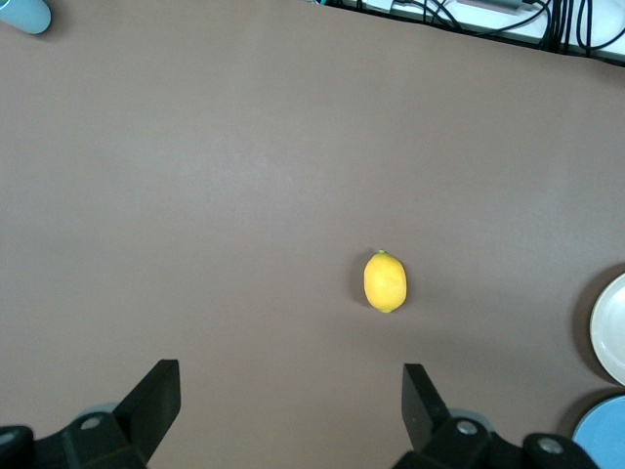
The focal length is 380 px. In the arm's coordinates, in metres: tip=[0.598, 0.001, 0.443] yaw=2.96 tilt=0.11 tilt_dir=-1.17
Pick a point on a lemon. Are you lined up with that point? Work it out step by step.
Lemon: at (385, 274)
Where the gripper would land: (327, 278)
Error right in the picture ≈ 0.086 m
Error up in the picture ≈ 0.012 m
Picture right, in the arm's axes = (cos(yaw), sin(yaw)) = (cos(2.96), sin(2.96)) = (-0.984, 0.181)
Picture up, in the arm's axes = (-sin(yaw), cos(yaw)) = (-0.181, -0.984)
Move = error right × picture right + error up × picture up = 0.086 × (-0.984, 0.181) + 0.012 × (-0.181, -0.984) = (-0.087, 0.004) m
Goal = tip + move = (0.598, 0.001) + (-0.087, 0.004) = (0.511, 0.005) m
Distance to move = √((-0.087)² + 0.004²) = 0.087 m
Lined up (within 0.02 m)? 0.087 ≥ 0.02, so no
